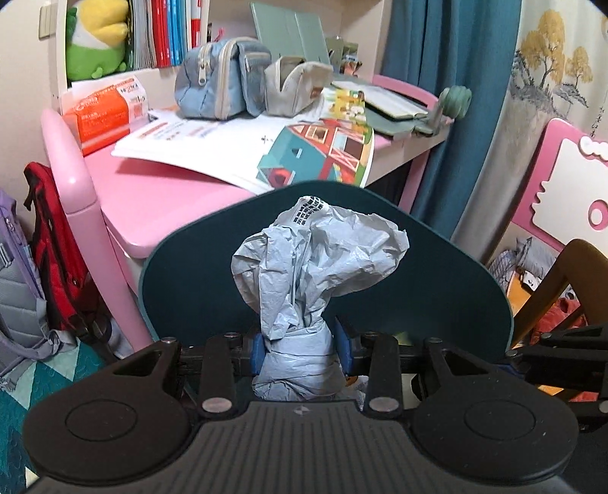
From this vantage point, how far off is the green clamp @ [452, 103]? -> 44.3 centimeters.
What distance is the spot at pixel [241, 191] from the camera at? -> 24.9 centimeters.
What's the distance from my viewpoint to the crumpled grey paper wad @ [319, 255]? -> 12.4 centimeters.
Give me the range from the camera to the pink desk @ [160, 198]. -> 22.6 centimeters.
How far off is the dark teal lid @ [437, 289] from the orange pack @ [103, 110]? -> 46.9 centimeters.
